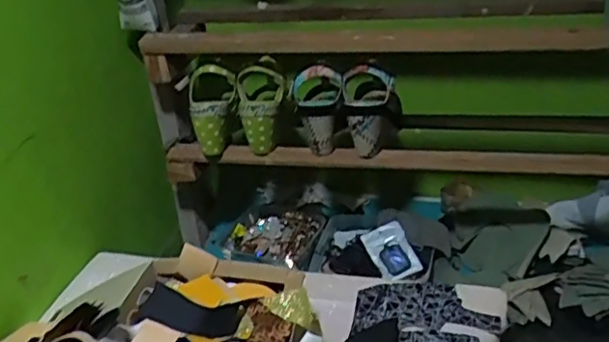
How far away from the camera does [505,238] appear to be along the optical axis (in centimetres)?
106.7

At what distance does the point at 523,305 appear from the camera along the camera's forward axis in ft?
3.242

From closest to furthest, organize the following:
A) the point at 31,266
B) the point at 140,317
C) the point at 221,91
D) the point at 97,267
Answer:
the point at 140,317
the point at 31,266
the point at 97,267
the point at 221,91

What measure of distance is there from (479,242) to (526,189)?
0.145 m

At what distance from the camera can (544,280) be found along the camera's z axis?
3.318ft

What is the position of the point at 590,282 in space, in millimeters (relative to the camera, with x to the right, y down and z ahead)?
(452, 177, 1004)

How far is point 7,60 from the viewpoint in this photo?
86.2 cm

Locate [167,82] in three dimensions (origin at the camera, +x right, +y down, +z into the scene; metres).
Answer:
(-0.210, -0.136, 0.972)

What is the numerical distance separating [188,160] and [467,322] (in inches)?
19.39

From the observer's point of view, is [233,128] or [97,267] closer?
[97,267]

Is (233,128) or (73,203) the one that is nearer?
(73,203)

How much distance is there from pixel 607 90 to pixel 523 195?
249mm

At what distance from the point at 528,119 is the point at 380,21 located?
12.16 inches

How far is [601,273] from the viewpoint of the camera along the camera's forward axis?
1.020m

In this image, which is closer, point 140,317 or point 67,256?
point 140,317

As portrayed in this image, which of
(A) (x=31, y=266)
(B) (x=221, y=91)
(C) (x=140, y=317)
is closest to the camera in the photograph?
(C) (x=140, y=317)

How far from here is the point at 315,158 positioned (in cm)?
97.8

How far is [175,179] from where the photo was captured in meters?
1.061

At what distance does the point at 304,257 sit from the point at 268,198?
0.316 metres

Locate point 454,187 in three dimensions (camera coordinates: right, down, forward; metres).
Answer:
(0.291, 0.033, 1.229)

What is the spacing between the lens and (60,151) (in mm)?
933

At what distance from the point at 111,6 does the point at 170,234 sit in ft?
1.331

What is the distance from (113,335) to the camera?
72.4 cm
